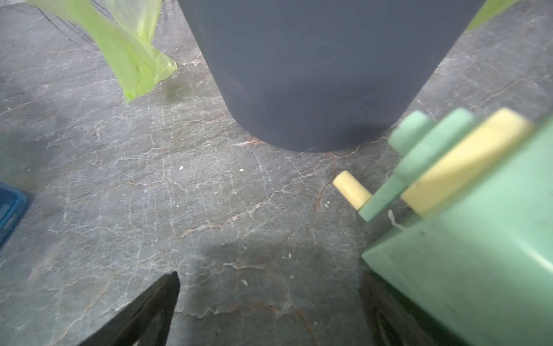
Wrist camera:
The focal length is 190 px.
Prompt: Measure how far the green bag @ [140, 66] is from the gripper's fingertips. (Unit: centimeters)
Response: That's about 14.1 cm.

